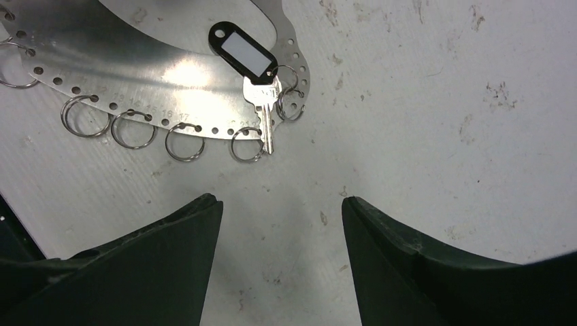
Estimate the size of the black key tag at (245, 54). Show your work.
Actual span ≈ 4.9 cm
Endpoints: (211, 27), (273, 78)
Apparent span = √((273 - 211)² + (78 - 27)²) = 80 px
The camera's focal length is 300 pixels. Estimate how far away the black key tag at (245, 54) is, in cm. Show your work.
Depth = focal length · actual span / apparent span = 300 · 4.9 / 80 = 18.4 cm
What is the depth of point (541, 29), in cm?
26.5
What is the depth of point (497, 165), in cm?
25.9
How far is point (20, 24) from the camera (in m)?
0.155
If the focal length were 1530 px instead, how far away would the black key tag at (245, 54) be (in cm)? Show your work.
Depth = focal length · actual span / apparent span = 1530 · 4.9 / 80 = 93.7 cm
